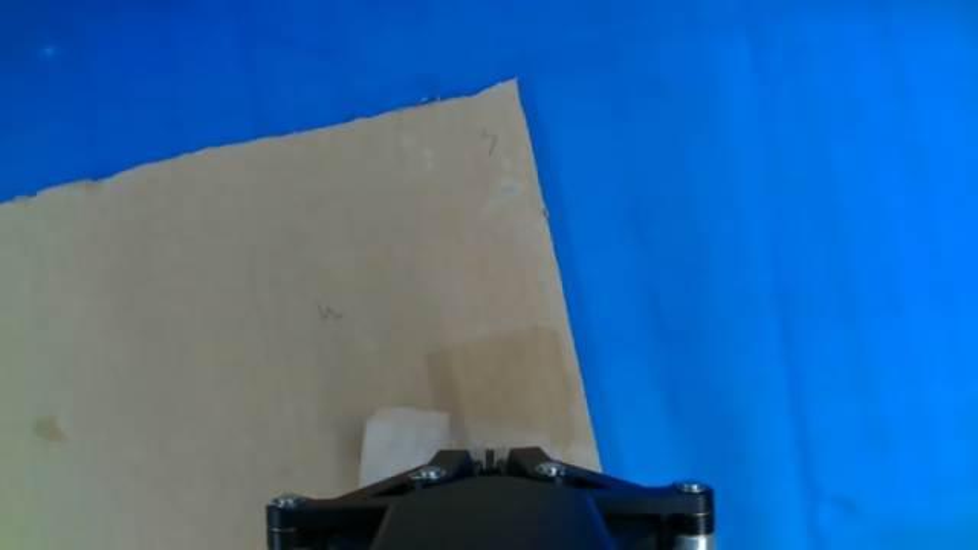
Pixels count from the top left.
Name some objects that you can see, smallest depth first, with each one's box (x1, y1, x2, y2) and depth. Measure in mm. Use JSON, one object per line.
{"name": "white block", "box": [359, 408, 451, 487], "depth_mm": 273}
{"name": "brown cardboard sheet", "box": [0, 82, 597, 550], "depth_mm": 314}

